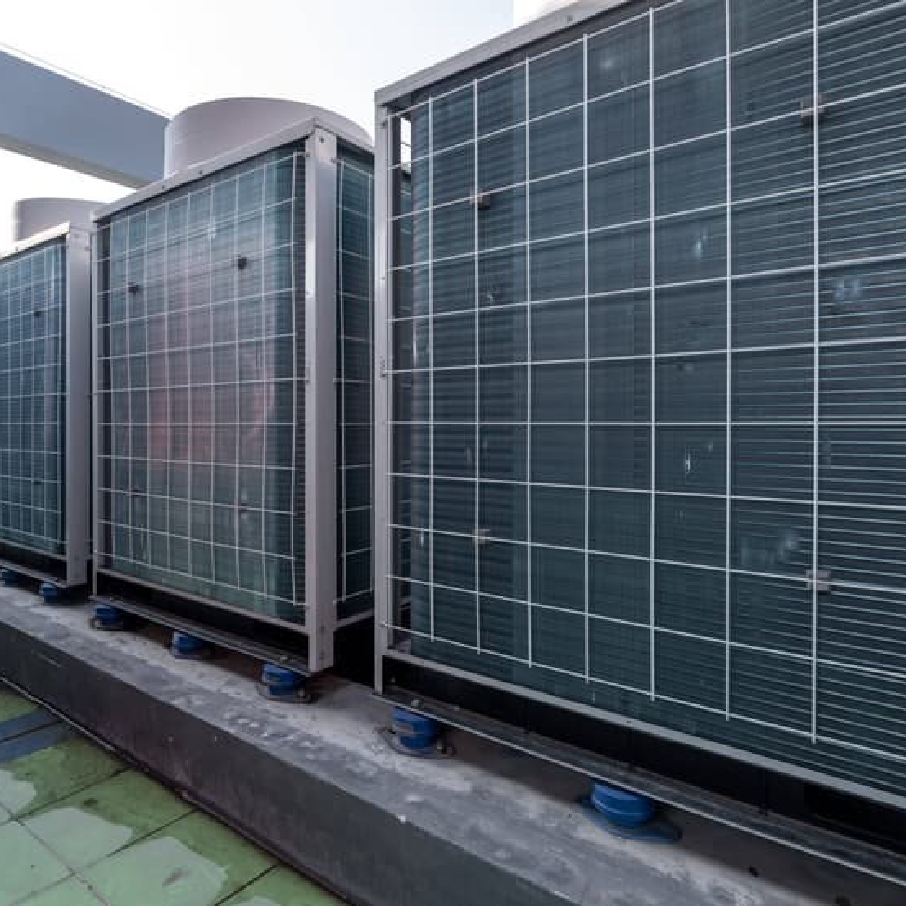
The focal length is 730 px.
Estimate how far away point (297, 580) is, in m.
2.289
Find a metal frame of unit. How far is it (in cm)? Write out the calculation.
Position in the image: (313, 416)
Endpoints: (254, 652), (289, 126)
Size in the image = √((289 - 254)² + (652 - 126)²) = 527 px
Actual size ≈ 160.6 cm
Distance from the camera = focal length · actual size / size in the image = 730 · 160.6 / 527 = 222.5 cm
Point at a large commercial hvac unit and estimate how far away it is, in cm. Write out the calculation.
Position in the image: (241, 384)
Endpoints: (231, 644), (246, 99)
Size in the image = √((246 - 231)² + (644 - 99)²) = 545 px
Actual size ≈ 181.8 cm
Distance from the camera = focal length · actual size / size in the image = 730 · 181.8 / 545 = 243.5 cm
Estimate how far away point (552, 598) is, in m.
1.756
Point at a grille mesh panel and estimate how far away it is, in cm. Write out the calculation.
Position in the image: (17, 398)
Endpoints: (17, 543), (20, 254)
Size in the image = √((20 - 17)² + (543 - 254)²) = 289 px
Actual size ≈ 139.2 cm
Distance from the camera = focal length · actual size / size in the image = 730 · 139.2 / 289 = 351.6 cm
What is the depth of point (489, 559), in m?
1.860
